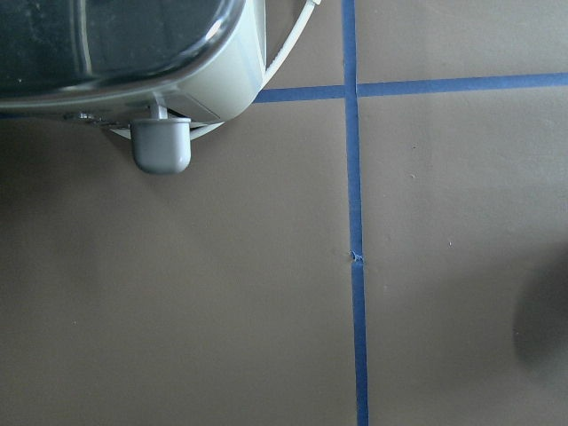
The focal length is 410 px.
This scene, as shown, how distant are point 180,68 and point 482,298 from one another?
30.9 cm

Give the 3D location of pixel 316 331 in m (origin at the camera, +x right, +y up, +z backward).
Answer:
(0.027, -0.098, -0.348)

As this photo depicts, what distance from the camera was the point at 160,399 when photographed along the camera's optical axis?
0.354m

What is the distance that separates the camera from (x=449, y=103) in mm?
325

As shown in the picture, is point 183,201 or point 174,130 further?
point 183,201

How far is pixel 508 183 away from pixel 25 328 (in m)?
0.417

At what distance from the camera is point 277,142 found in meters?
0.328

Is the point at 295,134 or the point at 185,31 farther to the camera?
the point at 295,134

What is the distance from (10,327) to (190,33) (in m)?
0.323

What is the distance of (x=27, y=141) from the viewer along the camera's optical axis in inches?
12.80

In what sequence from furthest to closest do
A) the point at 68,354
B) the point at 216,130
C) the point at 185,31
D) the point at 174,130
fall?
the point at 68,354 > the point at 216,130 > the point at 174,130 > the point at 185,31

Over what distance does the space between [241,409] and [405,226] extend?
0.209 m

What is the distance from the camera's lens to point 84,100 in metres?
0.154

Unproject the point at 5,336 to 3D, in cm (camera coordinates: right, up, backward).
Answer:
(-23.4, -10.2, -34.5)

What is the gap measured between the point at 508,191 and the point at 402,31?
0.503 feet

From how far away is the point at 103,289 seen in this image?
0.341m

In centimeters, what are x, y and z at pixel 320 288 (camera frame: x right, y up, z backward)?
(3.0, -6.1, -34.3)

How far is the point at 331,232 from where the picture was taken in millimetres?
337

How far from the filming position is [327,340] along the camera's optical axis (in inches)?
13.74

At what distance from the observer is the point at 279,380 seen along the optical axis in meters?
0.353

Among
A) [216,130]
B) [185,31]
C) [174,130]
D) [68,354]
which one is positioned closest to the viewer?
[185,31]

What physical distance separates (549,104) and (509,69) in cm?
4.3
